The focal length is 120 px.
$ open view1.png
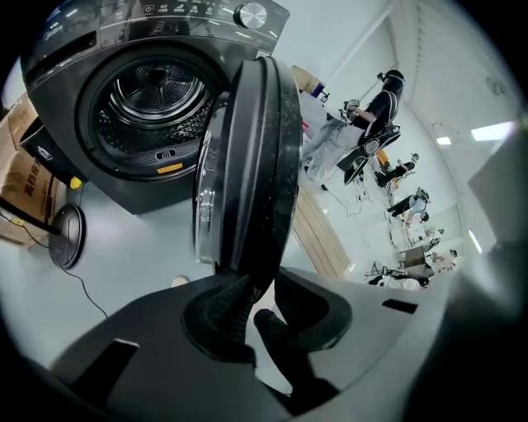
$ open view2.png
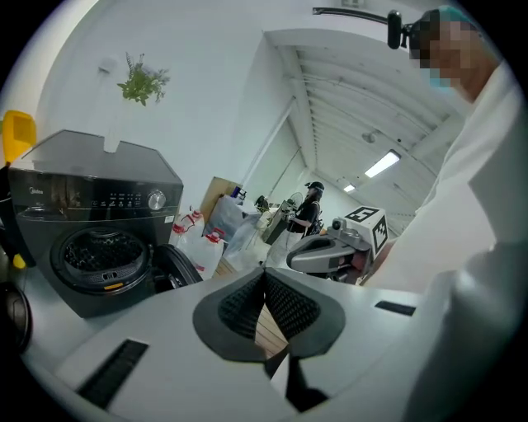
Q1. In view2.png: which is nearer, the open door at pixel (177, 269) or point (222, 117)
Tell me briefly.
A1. That would be the open door at pixel (177, 269).

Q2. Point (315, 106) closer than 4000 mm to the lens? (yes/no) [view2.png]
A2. Yes

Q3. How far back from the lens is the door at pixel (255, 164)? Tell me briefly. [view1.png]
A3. It's 77 mm away.

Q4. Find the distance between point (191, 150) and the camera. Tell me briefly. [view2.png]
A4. Depth: 1005 mm.

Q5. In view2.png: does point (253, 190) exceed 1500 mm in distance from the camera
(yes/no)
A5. Yes

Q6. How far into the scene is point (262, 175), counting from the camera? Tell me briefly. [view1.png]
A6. The depth is 78 mm.

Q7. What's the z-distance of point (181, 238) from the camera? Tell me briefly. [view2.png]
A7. 677 mm.

